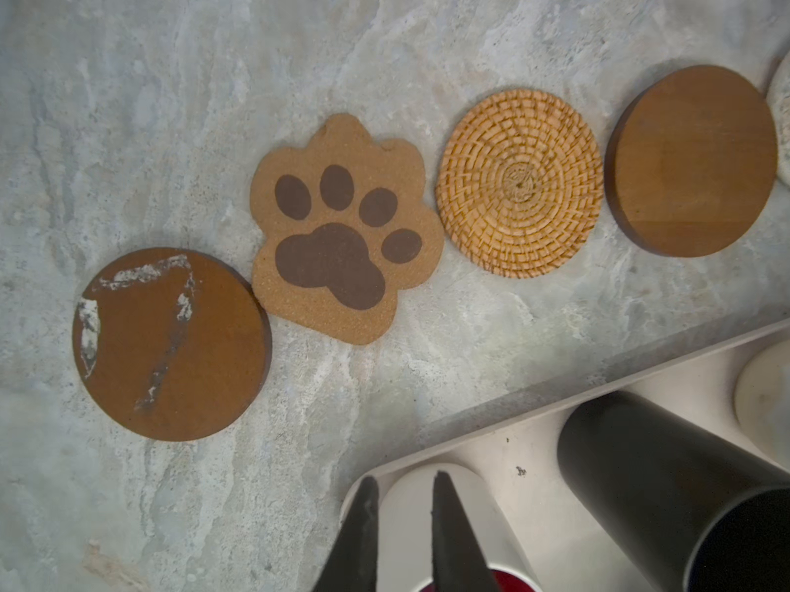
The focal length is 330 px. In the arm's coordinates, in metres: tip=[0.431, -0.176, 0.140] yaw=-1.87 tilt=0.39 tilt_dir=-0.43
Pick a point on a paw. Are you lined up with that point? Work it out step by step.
Paw: at (353, 231)
Where the gripper would land: (385, 369)
Offset right in the picture ≈ -0.020 m
Offset up in the picture ≈ 0.083 m
Picture right, in the arm's axes = (cos(yaw), sin(yaw)) = (cos(-1.87), sin(-1.87)) = (-0.295, -0.956)
Picture up, in the arm's axes = (-sin(yaw), cos(yaw)) = (0.956, -0.295)
Move = offset right × picture right + offset up × picture up = -0.020 × (-0.295, -0.956) + 0.083 × (0.956, -0.295) = (0.085, -0.005) m
Goal = tip + move = (0.431, -0.176) + (0.085, -0.005) = (0.516, -0.181) m
Distance to move = √(0.085² + (-0.005)²) = 0.085 m
Lined up (within 0.02 m)? 0.085 ≥ 0.02, so no
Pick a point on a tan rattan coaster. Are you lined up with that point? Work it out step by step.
Tan rattan coaster: at (521, 181)
Where the gripper would land: (385, 369)
Offset right in the picture ≈ 0.084 m
Offset up in the picture ≈ 0.113 m
Picture right, in the arm's axes = (cos(yaw), sin(yaw)) = (cos(-1.87), sin(-1.87)) = (-0.295, -0.956)
Picture up, in the arm's axes = (-sin(yaw), cos(yaw)) = (0.956, -0.295)
Move = offset right × picture right + offset up × picture up = 0.084 × (-0.295, -0.956) + 0.113 × (0.956, -0.295) = (0.083, -0.114) m
Goal = tip + move = (0.431, -0.176) + (0.083, -0.114) = (0.514, -0.290) m
Distance to move = √(0.083² + (-0.114)²) = 0.141 m
Lined up (within 0.02 m)? 0.141 ≥ 0.02, so no
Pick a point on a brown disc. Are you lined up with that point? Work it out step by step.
Brown disc: at (172, 342)
Where the gripper would land: (385, 369)
Offset right in the picture ≈ -0.126 m
Offset up in the picture ≈ 0.022 m
Picture right, in the arm's axes = (cos(yaw), sin(yaw)) = (cos(-1.87), sin(-1.87)) = (-0.295, -0.956)
Picture up, in the arm's axes = (-sin(yaw), cos(yaw)) = (0.956, -0.295)
Move = offset right × picture right + offset up × picture up = -0.126 × (-0.295, -0.956) + 0.022 × (0.956, -0.295) = (0.058, 0.114) m
Goal = tip + move = (0.431, -0.176) + (0.058, 0.114) = (0.489, -0.062) m
Distance to move = √(0.058² + 0.114²) = 0.128 m
Lined up (within 0.02 m)? 0.128 ≥ 0.02, so no
